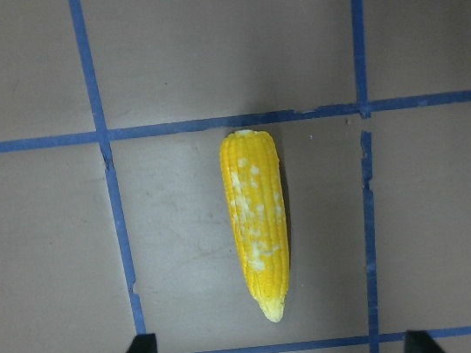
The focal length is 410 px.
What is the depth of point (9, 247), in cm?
39.2
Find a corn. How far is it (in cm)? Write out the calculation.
Pixel: (248, 152)
Endpoints: (233, 229), (286, 222)
Size in the image = √((286 − 233)² + (229 − 222)²) = 53 px
Real size ≈ 4.6 cm
Depth = focal length × real size / size in the image = 410 × 4.6 / 53 = 35.6 cm
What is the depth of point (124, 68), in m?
0.35
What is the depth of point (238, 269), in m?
0.40
